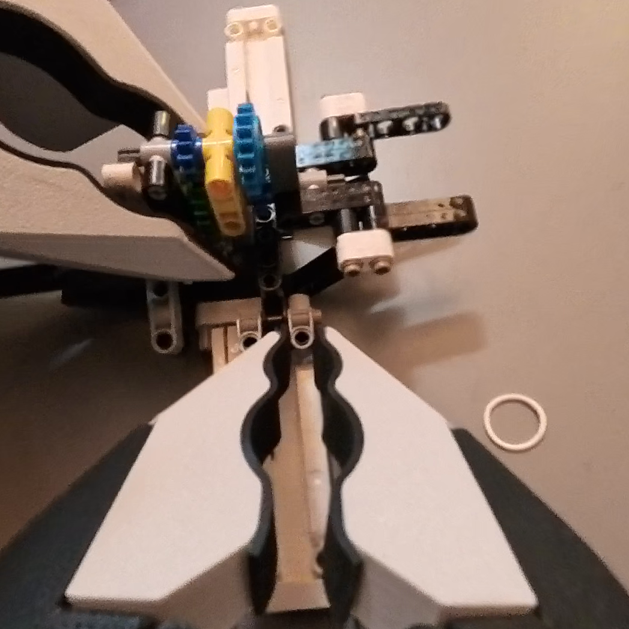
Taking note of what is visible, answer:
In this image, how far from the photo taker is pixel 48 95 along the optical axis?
151 millimetres

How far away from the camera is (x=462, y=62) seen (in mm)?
203

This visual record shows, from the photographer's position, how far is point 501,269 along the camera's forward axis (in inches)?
6.43

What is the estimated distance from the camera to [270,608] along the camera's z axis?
0.126 meters

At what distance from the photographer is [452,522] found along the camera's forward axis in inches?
2.82

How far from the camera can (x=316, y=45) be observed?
0.732 ft

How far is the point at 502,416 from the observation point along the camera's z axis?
0.469 feet

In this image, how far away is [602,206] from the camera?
0.166 metres
